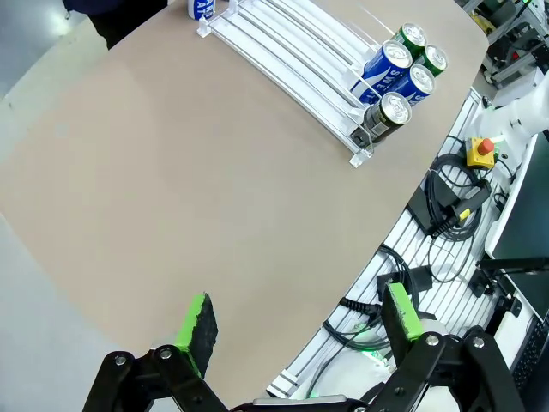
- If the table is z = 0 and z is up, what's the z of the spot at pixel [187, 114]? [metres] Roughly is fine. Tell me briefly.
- Relative to the table, the height of the spot at pixel [187, 114] is 0.00 m.
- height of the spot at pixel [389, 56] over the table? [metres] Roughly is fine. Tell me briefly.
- The spot at pixel [389, 56] is 0.14 m above the table.
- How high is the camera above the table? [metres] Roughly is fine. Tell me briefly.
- The camera is 0.47 m above the table.
